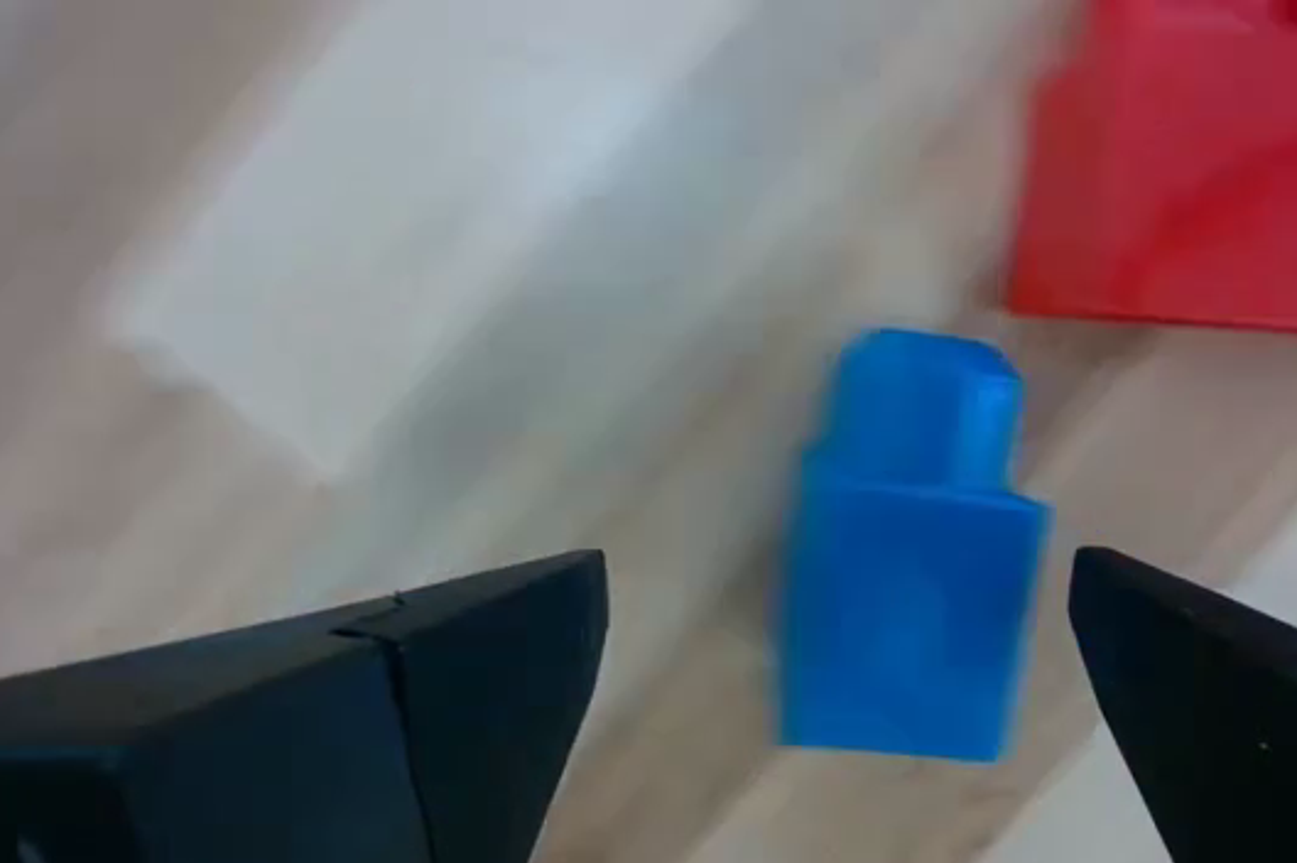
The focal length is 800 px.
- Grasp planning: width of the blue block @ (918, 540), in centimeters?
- 3.4 cm, roughly.
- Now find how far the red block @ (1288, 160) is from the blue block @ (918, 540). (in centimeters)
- roughly 7.1 cm
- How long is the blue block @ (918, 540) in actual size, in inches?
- Looks like 2.3 in.
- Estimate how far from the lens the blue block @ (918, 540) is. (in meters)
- I'd say 0.108 m.
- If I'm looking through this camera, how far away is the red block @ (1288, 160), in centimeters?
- About 10.4 cm.
